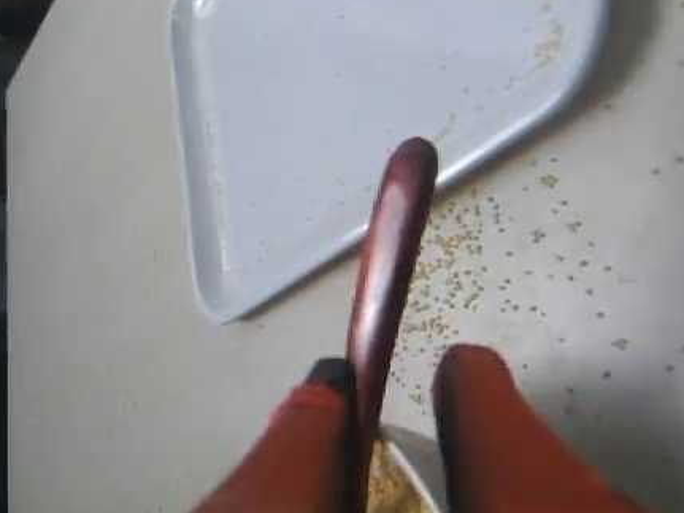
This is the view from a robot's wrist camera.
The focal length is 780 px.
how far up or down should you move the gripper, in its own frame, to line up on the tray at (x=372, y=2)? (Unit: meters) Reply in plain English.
The gripper's vertical error to the tray at (x=372, y=2), expressed in its own frame, is 0.042 meters up.

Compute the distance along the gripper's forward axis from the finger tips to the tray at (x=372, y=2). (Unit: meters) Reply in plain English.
Along the tool axis, the tray at (x=372, y=2) sits beyond the tool tip by 0.202 meters.

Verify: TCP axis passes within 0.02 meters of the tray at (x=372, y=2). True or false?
false

